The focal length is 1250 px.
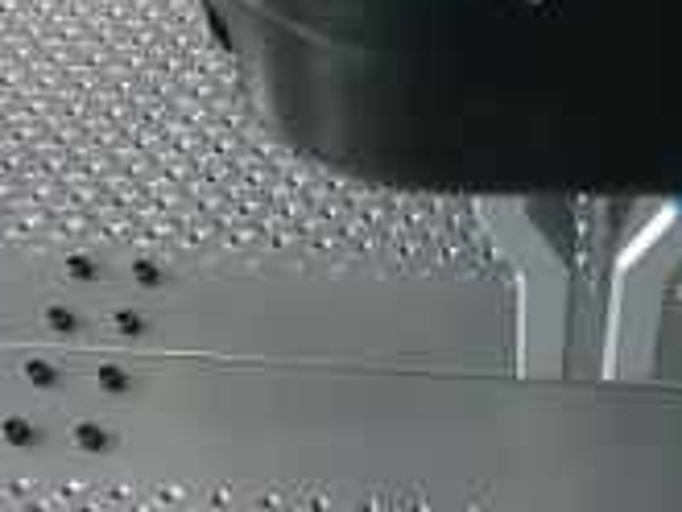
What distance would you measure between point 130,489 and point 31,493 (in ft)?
0.12

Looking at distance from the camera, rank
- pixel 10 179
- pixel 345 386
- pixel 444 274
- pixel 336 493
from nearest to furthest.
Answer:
pixel 336 493 → pixel 345 386 → pixel 444 274 → pixel 10 179

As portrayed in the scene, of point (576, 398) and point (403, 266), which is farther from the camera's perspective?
point (403, 266)

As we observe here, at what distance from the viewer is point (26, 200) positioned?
0.63 meters

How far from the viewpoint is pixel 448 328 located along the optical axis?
556 millimetres

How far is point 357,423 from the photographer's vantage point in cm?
52.6

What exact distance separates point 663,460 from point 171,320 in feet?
0.74

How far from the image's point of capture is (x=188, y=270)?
0.59 metres

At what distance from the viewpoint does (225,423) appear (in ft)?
1.74

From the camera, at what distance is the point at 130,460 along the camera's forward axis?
0.52m

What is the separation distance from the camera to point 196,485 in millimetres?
513

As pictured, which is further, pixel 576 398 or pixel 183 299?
pixel 183 299

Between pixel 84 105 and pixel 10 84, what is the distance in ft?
0.14

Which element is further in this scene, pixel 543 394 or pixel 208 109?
pixel 208 109

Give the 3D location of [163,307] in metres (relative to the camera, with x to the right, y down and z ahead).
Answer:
(-0.079, 0.023, 0.576)

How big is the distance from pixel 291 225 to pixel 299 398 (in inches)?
4.01

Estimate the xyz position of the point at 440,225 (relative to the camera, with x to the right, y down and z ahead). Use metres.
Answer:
(0.047, -0.015, 0.600)

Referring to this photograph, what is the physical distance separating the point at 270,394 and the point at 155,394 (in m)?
0.05

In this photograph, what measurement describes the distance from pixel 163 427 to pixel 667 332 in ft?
0.73

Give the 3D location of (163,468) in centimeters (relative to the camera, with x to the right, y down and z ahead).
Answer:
(-7.1, 8.6, 51.9)

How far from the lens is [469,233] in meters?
0.60

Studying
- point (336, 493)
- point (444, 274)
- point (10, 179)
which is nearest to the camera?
point (336, 493)

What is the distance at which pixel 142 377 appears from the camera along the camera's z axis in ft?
1.81
